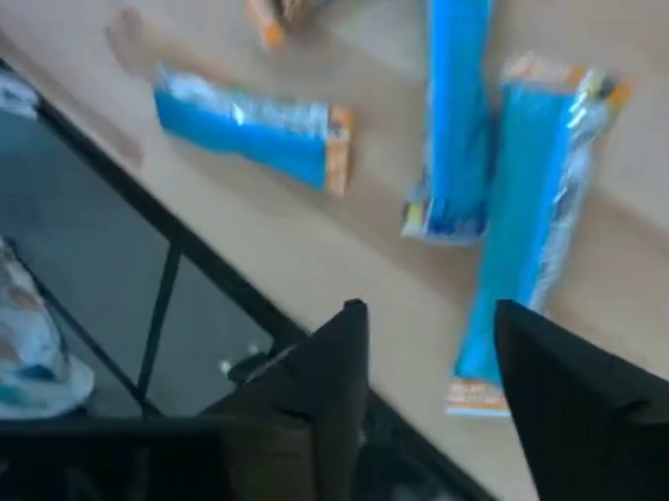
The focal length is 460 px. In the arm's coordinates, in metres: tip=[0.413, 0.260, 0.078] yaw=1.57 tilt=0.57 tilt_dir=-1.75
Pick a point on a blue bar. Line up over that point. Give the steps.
Blue bar: pixel (526, 235)
Going straight down, the gripper lands at: (518, 262)
Gap right in the image ~ 0.001 m
Gap up in the image ~ 0.010 m
Image right, in the arm's axes = (cos(yaw), sin(yaw)) = (cos(1.57), sin(1.57)) = (0.001, 1.000)
Image up, in the arm's axes = (-sin(yaw), cos(yaw)) = (-1.000, 0.001)
Move = gap right * image right + gap up * image up = 0.001 * (0.001, 1.000) + 0.010 * (-1.000, 0.001) = (-0.010, 0.001) m
Target = tip + move = (0.413, 0.260) + (-0.010, 0.001) = (0.403, 0.261) m
Length of the move = sqrt((-0.010)**2 + 0.001**2) = 0.010 m
Lined up before moving (within 0.02 m)? 0.010 < 0.02, so yes
